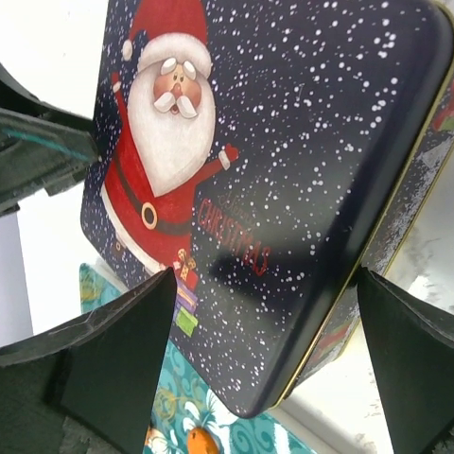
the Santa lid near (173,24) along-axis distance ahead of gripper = 3 in
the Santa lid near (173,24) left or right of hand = left
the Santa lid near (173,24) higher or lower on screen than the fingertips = higher
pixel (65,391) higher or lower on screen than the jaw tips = lower
